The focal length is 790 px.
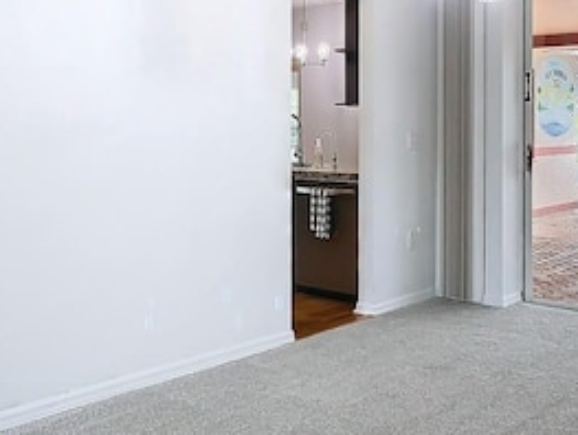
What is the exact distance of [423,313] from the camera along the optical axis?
5175 mm

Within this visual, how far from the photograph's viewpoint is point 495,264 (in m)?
5.33

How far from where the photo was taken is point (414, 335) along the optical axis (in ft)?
15.2

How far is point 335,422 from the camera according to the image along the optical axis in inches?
130

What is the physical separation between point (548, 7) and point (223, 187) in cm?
308

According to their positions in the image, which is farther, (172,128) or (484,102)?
(484,102)

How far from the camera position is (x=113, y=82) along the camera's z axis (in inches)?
143

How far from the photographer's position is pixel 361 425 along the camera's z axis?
10.7ft

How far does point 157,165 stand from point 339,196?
198 cm

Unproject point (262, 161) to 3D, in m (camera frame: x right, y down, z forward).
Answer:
(-0.14, -0.31, 4.37)

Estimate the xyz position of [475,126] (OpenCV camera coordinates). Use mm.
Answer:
(1283, -627, 5322)

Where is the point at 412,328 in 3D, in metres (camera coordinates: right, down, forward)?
(0.75, 0.66, 4.79)

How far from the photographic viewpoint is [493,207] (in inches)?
209

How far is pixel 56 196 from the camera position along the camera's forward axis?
11.4 feet

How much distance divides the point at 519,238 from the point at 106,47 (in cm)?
315

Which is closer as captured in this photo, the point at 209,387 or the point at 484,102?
the point at 209,387

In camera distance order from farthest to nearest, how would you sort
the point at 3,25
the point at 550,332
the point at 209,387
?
the point at 550,332 > the point at 209,387 > the point at 3,25

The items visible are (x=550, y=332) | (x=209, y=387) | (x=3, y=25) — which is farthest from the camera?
(x=550, y=332)

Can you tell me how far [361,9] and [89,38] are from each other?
6.95 ft

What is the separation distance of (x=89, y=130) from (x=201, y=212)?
30.0 inches

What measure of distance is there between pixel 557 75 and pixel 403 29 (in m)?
1.33

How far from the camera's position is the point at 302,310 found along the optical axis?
5415 millimetres

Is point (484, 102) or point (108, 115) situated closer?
point (108, 115)
